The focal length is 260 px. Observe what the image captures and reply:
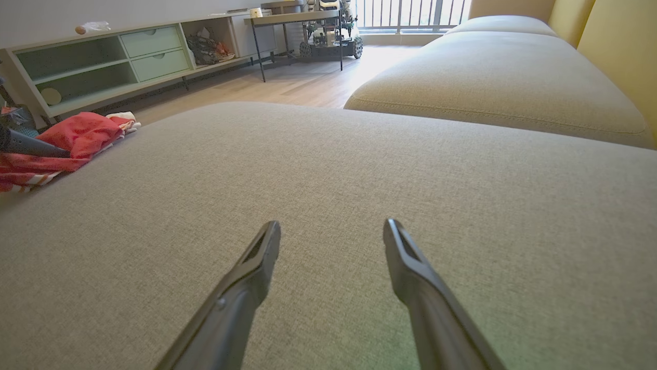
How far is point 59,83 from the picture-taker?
1.617 m

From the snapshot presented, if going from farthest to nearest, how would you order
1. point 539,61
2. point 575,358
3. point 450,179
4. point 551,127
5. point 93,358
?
point 539,61, point 551,127, point 450,179, point 93,358, point 575,358

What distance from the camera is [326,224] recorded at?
0.568 ft

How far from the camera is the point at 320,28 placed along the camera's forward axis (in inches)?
117.22

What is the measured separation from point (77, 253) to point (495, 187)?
31.5cm

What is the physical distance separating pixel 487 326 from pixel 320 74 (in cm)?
250.5

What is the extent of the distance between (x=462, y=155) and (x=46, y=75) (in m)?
2.353

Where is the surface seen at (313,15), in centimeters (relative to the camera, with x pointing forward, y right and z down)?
(214.3, -11.9, -135.3)

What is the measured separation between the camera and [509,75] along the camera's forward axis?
21.65 inches

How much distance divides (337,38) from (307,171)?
3090 millimetres

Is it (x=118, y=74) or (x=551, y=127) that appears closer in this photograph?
(x=551, y=127)

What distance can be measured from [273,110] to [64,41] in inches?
73.29

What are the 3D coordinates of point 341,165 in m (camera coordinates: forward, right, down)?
(0.233, 0.012, -0.018)

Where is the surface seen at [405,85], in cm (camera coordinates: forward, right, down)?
(56.1, 16.4, -21.0)

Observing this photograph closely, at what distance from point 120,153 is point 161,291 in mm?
259

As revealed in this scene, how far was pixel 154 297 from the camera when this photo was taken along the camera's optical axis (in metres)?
0.143

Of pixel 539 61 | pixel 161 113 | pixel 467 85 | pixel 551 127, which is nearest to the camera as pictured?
pixel 551 127

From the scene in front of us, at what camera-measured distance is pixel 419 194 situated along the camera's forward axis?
7.44 inches

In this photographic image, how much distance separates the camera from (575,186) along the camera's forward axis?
0.184 m

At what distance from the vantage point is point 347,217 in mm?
176

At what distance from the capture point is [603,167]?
20.6cm

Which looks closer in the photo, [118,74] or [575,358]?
[575,358]
